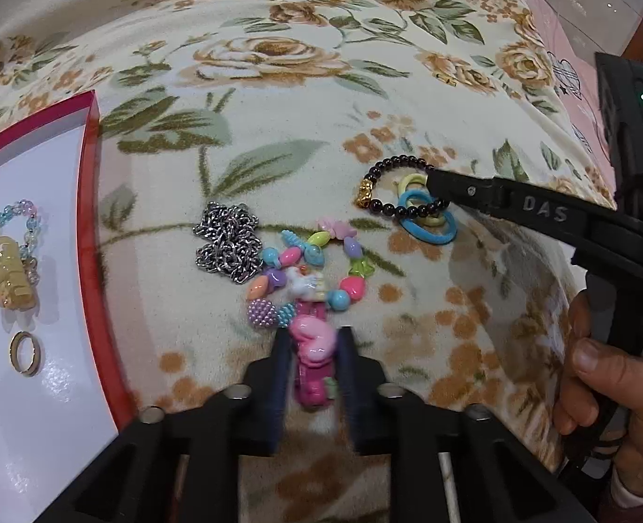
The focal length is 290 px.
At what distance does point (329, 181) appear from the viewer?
0.17m

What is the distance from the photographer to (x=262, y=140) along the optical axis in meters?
0.18

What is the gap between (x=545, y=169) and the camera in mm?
250

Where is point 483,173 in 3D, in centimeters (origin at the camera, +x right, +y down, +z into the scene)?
(13.9, -7.5, 21.1)

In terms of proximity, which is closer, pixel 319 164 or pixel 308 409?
pixel 308 409

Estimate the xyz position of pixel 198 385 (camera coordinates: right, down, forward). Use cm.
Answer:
(-5.2, 5.3, 10.6)

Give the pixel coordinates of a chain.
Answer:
(226, 242)

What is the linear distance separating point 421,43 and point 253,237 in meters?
0.43

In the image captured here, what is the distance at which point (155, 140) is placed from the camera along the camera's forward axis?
16.6 cm

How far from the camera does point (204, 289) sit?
0.424 ft

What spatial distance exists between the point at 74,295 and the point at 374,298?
157 millimetres

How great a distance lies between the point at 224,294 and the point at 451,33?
626 mm

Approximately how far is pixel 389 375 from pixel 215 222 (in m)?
0.12

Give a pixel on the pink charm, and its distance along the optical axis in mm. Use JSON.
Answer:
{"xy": [311, 355], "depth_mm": 107}

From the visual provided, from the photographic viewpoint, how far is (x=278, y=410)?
0.241ft

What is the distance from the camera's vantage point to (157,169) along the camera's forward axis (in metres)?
0.16

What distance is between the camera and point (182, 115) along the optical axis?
0.585 ft

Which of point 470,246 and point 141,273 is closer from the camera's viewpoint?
point 141,273

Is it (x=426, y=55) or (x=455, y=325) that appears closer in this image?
(x=455, y=325)
